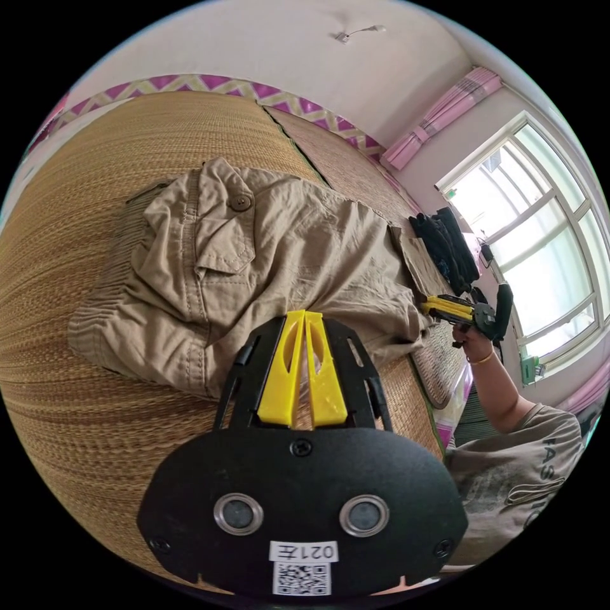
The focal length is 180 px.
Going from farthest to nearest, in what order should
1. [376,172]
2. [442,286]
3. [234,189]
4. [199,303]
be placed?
[376,172], [442,286], [234,189], [199,303]

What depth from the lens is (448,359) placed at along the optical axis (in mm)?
575

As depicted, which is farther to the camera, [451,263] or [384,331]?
[451,263]

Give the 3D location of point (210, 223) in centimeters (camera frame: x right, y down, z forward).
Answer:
(-15.3, -13.7, 23.7)

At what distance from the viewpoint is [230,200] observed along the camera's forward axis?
27.3 cm

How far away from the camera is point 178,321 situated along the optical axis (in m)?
0.180

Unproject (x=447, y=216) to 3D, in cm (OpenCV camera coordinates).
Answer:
(87.4, -58.9, 81.6)

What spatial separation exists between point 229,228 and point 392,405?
490 millimetres

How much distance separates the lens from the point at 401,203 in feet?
4.196

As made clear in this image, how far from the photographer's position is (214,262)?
0.219m

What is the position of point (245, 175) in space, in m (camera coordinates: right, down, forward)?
(-0.128, -0.280, 0.296)

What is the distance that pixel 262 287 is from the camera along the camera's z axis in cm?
24.8

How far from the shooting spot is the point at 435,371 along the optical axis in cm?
48.2

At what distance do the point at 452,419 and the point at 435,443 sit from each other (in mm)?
167

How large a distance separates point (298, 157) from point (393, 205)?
0.794m

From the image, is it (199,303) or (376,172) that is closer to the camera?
(199,303)

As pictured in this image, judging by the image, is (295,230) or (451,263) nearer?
(295,230)

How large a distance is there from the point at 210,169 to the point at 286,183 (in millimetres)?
162

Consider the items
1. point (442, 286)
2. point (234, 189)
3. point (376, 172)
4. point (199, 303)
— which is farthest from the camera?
point (376, 172)

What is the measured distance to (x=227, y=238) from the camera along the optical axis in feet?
0.794

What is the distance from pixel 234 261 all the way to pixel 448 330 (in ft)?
2.917

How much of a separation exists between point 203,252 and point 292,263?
0.451 feet

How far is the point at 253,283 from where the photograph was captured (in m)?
0.241
